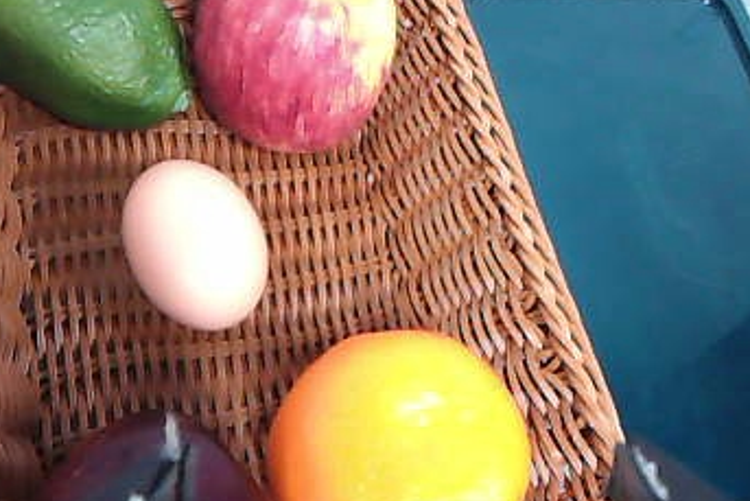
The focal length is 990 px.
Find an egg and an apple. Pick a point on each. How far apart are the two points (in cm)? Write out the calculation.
Egg: at (193, 232), depth ≈ 31.1 cm
Apple: at (294, 20), depth ≈ 32.3 cm
Gap in the image plane ≈ 7.5 cm
Depth gap = 32.3 - 31.1 = 1.2 cm
Distance = √(gap in the image plane² + depth gap²) = √(7.5² + 1.2²) = 7.6 cm
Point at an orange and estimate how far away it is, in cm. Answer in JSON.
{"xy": [396, 440], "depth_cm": 27.5}
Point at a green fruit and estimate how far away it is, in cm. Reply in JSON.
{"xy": [51, 14], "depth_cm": 32.0}
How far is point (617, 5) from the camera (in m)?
0.48
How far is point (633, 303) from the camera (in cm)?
40.3
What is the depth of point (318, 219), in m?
0.37
